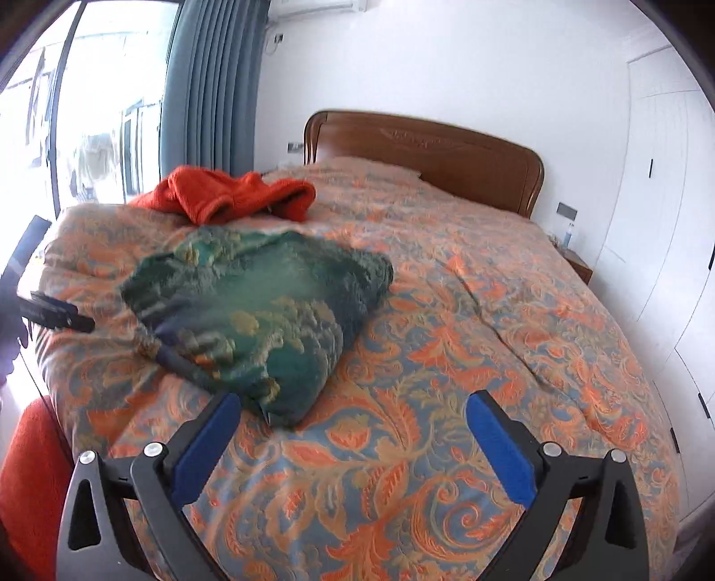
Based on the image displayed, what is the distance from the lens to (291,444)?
0.23 metres

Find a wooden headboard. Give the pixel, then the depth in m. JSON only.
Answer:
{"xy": [424, 152], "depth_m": 1.497}

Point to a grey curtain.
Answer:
[214, 80]

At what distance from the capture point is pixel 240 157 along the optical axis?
210.8cm

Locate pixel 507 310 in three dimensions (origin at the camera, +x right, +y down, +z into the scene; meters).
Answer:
(0.313, 0.004, 0.493)

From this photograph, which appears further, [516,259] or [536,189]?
[536,189]

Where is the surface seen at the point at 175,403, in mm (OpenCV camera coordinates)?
(-200, 108, 249)

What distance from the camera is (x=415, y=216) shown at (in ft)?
3.21

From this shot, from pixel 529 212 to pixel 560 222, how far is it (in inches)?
10.97

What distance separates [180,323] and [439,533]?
32.9cm

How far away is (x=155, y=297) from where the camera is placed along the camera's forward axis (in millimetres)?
265

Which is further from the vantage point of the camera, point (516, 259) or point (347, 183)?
point (347, 183)

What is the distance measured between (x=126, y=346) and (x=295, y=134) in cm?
209.7

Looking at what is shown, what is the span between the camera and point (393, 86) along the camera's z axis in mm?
1400

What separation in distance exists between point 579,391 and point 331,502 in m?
0.40

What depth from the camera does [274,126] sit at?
6.035ft

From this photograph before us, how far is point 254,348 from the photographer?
25.3 cm

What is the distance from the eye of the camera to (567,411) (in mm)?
284

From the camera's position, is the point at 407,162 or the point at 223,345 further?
the point at 407,162
